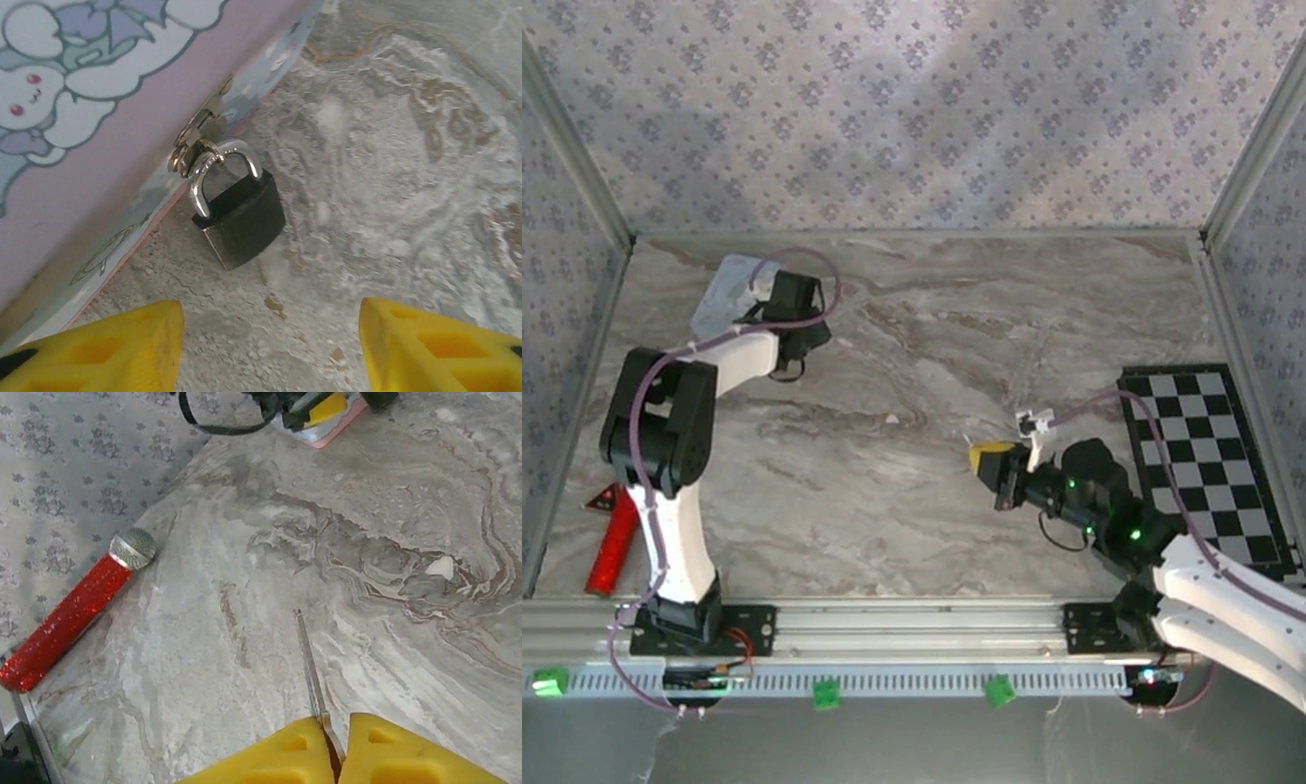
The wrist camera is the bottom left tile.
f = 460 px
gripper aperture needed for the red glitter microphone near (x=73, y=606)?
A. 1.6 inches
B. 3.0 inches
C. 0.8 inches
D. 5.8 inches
A
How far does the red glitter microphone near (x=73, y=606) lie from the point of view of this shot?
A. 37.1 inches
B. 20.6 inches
B
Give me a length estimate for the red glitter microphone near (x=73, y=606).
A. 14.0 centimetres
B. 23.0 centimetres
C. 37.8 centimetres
B
